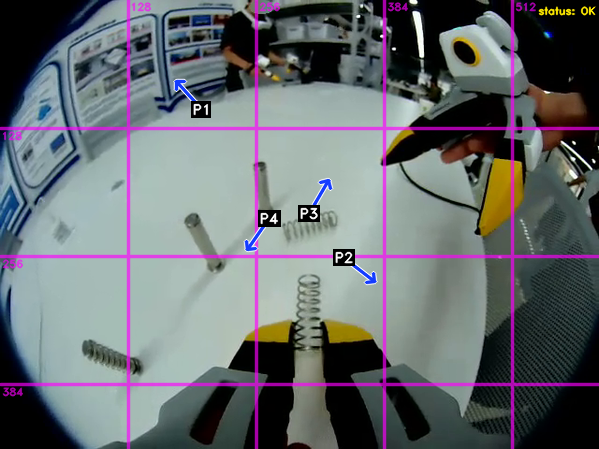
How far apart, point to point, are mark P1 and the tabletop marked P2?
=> Going straight from mark P1 to the tabletop marked P2 covers 241 centimetres.
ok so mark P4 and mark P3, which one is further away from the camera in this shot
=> In this photo, of mark P4 and mark P3, the more distant one is mark P3.
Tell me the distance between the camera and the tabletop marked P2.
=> In camera coordinates, the tabletop marked P2 has a depth of 16 centimetres.
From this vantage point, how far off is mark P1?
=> The distance from the camera to mark P1 is 133 centimetres.
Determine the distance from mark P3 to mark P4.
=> From mark P3 to mark P4 it is 14 centimetres.
